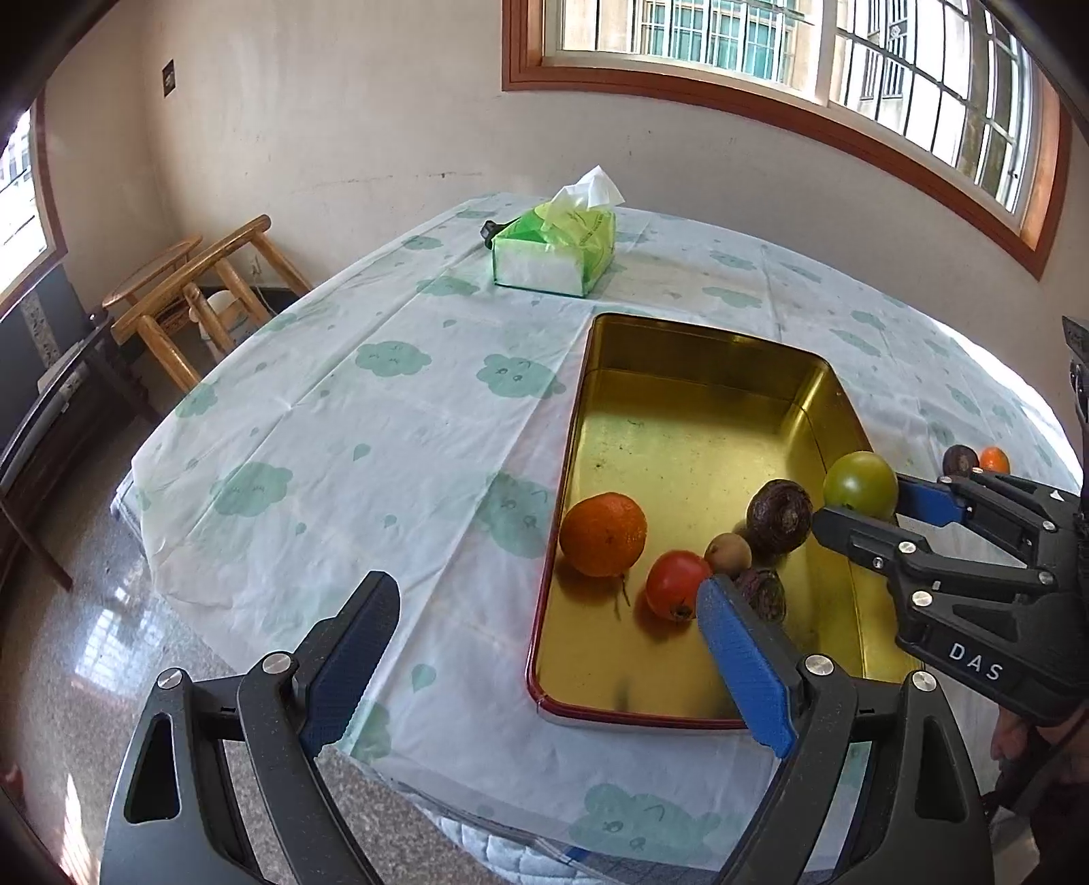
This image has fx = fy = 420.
Someone sees this photo reflected in a mirror. Which half, right or left, should they look at to find the green tomato @ column 859, row 480? Answer: Left.
If the dark wrinkled fruit @ column 781, row 511 tows the orange @ column 603, row 533 behind it, which way is the pair heading in the image, right or left? Answer: Right.
Which way should the camera turn, left or right, for the green tomato @ column 859, row 480 to leave the frame before whatever is at the centre of the current view does? Answer: Left.
